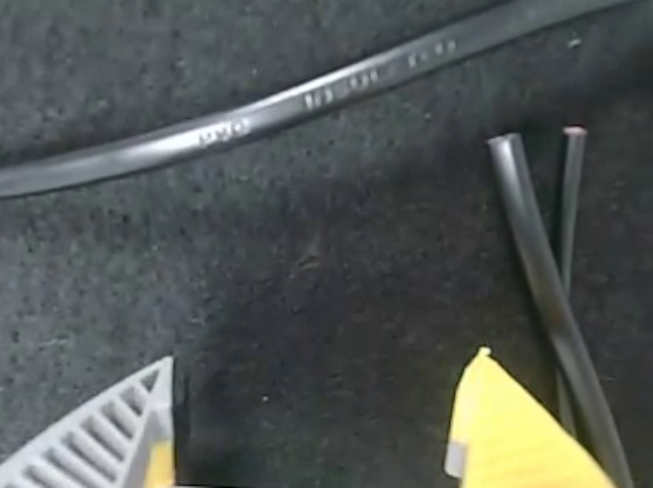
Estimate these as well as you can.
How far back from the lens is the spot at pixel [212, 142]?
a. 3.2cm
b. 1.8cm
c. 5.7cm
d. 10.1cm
d. 10.1cm
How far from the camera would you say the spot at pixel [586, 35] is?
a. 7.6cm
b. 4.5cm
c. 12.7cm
c. 12.7cm
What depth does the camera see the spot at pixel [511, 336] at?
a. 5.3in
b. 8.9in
a. 5.3in
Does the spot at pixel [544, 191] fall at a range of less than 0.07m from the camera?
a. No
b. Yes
a. No
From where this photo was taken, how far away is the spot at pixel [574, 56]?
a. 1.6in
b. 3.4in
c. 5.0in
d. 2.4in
c. 5.0in
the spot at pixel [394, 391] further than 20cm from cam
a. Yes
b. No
b. No
